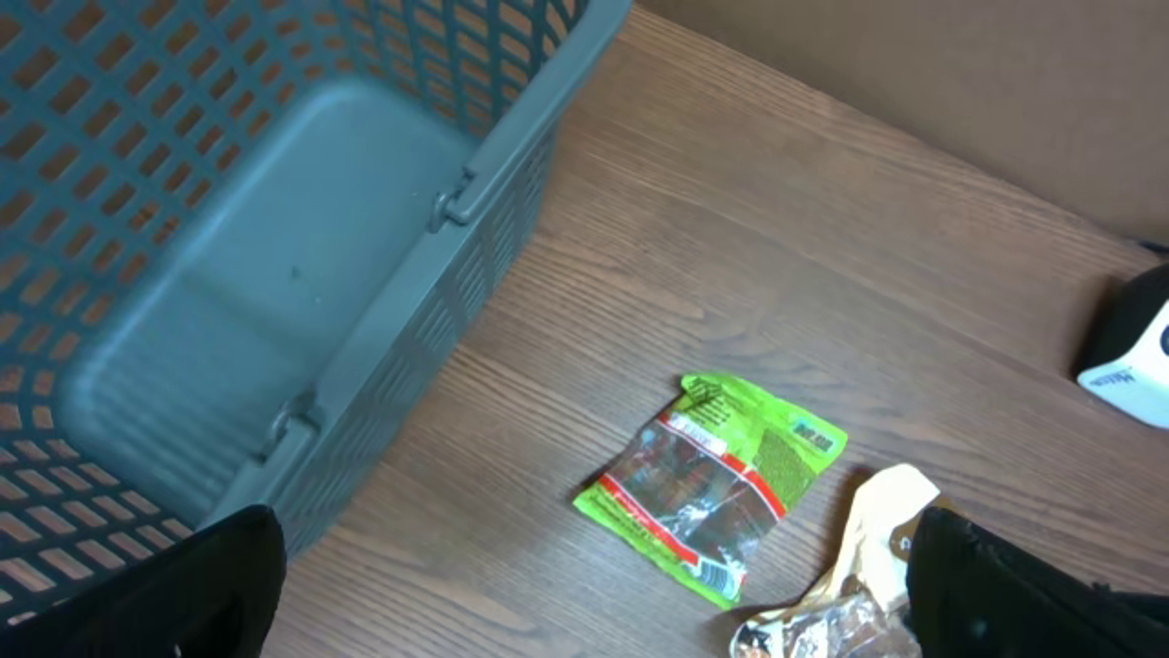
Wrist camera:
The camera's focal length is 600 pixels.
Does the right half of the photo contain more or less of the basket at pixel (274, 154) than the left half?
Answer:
Less.
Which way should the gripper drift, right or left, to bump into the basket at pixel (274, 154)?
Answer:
Left.
